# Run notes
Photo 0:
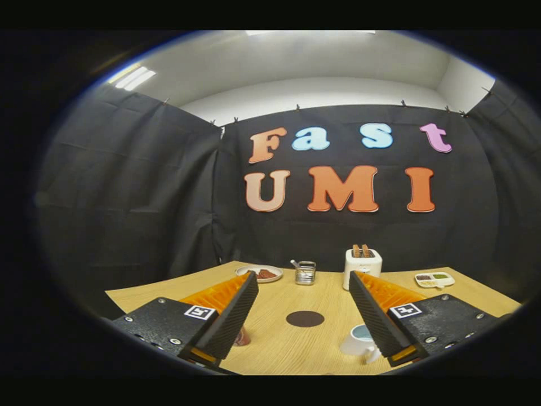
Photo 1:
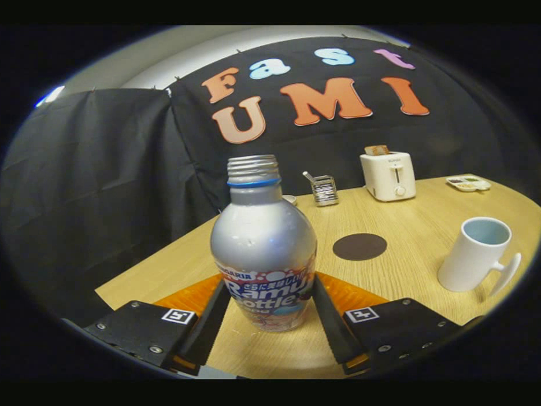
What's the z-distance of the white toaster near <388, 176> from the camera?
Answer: Its depth is about 45.8 cm.
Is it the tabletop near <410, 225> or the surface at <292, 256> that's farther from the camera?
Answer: The tabletop near <410, 225>, it's more distant.
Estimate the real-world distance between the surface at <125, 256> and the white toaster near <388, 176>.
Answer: roughly 125.0 cm
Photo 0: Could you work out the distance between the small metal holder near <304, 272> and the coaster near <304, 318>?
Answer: Looks like 29.8 cm.
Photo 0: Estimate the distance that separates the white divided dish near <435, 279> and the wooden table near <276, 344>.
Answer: They're about 70.2 cm apart.
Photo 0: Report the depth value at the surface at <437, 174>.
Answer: 67.6 cm or so.
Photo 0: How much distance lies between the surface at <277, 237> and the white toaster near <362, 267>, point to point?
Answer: I get 63.9 cm.
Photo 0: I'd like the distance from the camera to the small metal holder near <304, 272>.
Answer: Maybe 71.3 cm.
